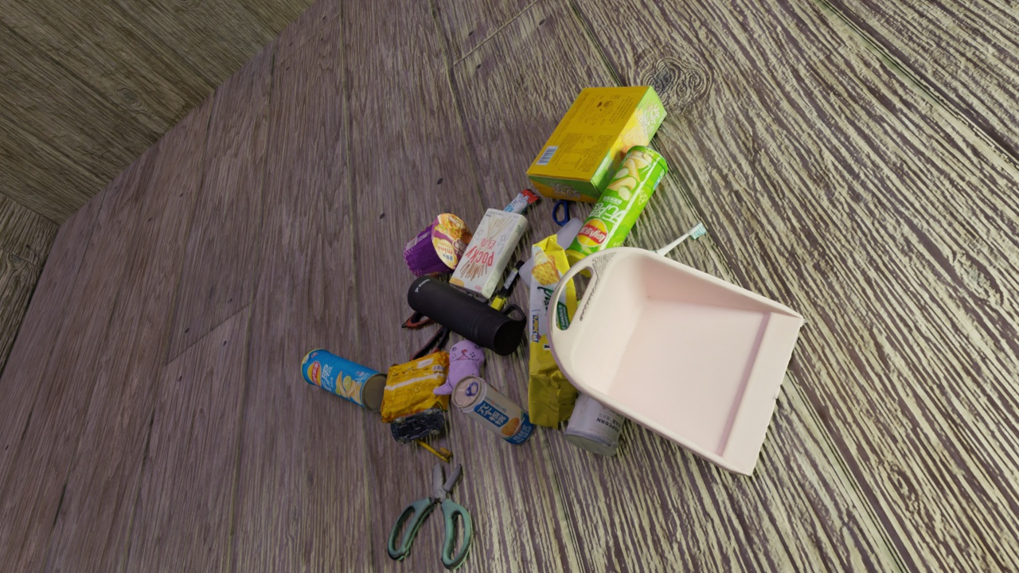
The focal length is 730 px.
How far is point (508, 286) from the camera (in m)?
1.232
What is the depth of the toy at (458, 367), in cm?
117.9
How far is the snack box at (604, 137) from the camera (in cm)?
124.7
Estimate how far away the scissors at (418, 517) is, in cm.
107.5
